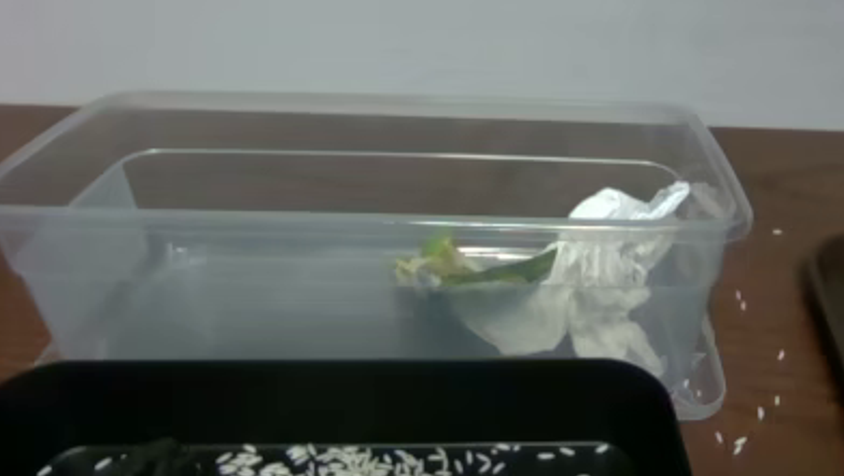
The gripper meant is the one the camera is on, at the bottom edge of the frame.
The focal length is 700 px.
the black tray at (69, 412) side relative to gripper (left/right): Left
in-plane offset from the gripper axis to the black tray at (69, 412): Left 0.189 m, down 0.125 m
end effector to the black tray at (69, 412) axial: 0.155 m
